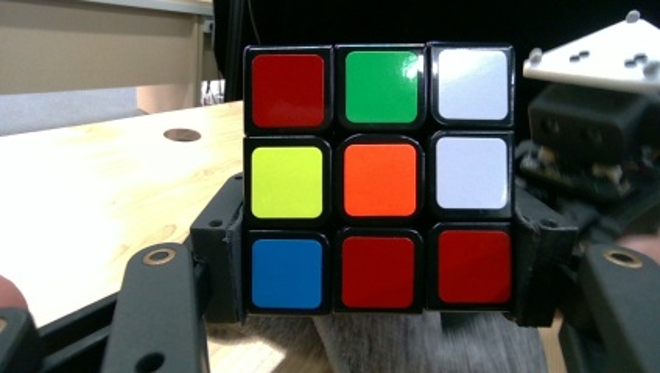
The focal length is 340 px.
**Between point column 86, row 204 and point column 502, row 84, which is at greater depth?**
point column 86, row 204

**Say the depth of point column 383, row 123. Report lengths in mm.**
approximately 77 mm

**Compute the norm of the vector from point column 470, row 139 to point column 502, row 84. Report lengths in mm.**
approximately 14 mm

